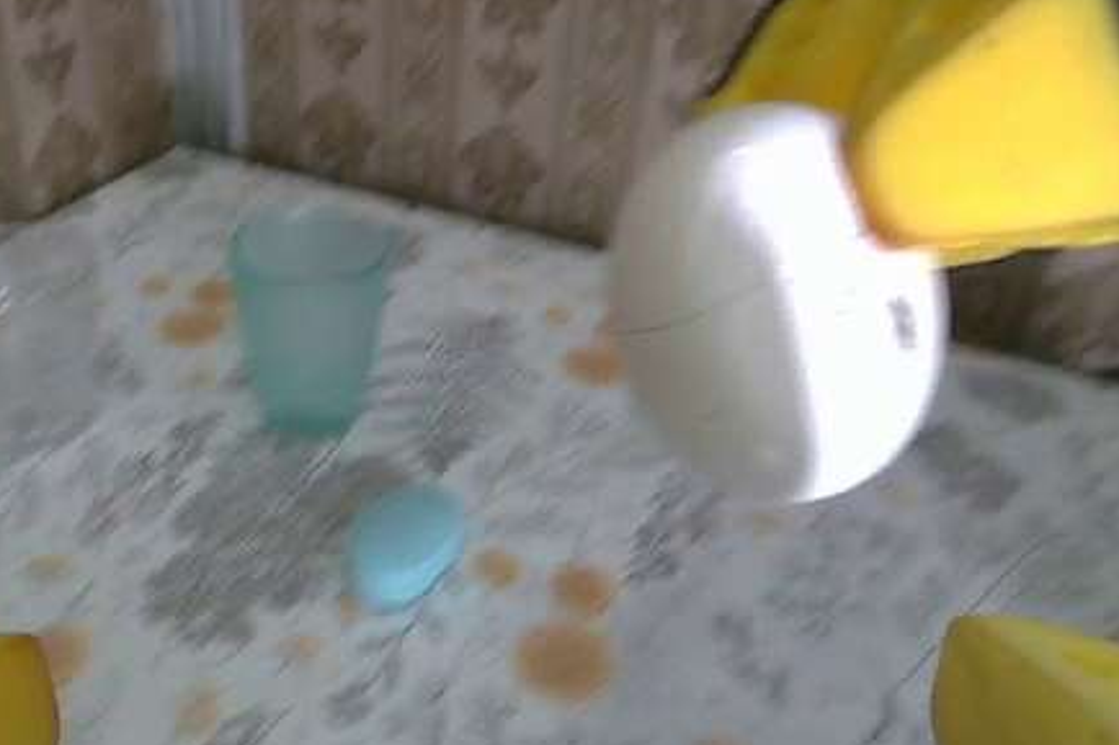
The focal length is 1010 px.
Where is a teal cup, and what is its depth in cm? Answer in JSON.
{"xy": [305, 326], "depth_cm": 47.0}
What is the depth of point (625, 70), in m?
0.700
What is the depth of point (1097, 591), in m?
0.457
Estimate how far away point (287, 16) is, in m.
0.788
